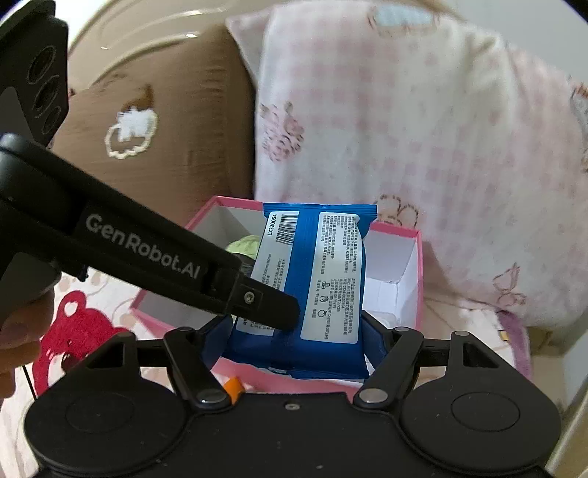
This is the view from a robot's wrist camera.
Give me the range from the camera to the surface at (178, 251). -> Roughly 0.065 meters from the viewpoint.
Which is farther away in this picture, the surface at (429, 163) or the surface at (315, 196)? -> The surface at (315, 196) is the more distant one.
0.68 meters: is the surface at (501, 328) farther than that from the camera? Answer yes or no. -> no
